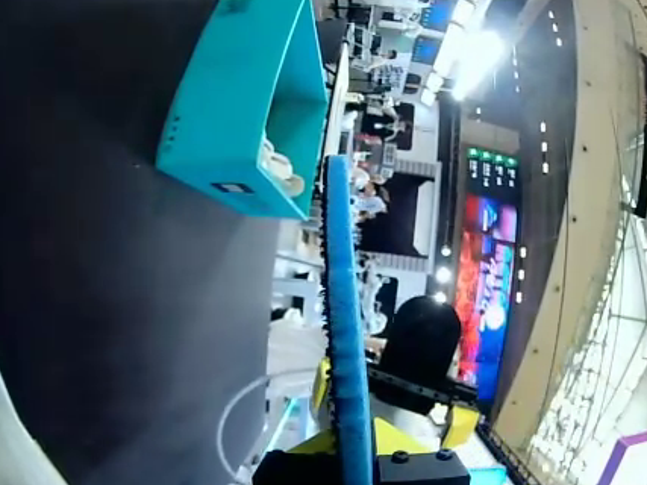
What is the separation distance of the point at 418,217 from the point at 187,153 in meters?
6.644

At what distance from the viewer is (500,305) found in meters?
6.031

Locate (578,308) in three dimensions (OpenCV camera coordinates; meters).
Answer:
(4.341, 0.962, 4.149)

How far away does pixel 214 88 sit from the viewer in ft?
1.157

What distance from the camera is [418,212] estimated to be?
6628 millimetres

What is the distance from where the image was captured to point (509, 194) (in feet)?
20.719

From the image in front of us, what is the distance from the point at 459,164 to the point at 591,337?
4530mm

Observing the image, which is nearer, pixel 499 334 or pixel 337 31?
pixel 337 31

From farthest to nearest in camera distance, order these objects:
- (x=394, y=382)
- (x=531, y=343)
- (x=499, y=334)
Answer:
(x=499, y=334), (x=531, y=343), (x=394, y=382)

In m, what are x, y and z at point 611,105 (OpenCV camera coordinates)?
(5.027, -2.903, 3.705)

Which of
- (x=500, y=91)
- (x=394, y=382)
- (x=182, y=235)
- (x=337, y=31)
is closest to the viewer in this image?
(x=394, y=382)

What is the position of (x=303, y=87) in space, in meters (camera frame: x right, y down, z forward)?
(-0.053, -0.348, 0.658)

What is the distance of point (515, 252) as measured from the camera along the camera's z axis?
610.5 cm

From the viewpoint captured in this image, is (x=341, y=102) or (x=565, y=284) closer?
(x=341, y=102)

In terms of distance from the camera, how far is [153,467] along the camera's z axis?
0.326 meters

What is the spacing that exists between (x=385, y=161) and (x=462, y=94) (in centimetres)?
307.0

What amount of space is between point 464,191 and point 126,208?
23.253 feet

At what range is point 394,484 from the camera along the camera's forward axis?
59mm

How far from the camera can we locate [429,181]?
21.856 feet

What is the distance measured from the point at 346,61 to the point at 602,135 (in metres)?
5.082

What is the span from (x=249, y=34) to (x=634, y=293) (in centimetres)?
578.9

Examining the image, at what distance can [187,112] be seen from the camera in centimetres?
35.4
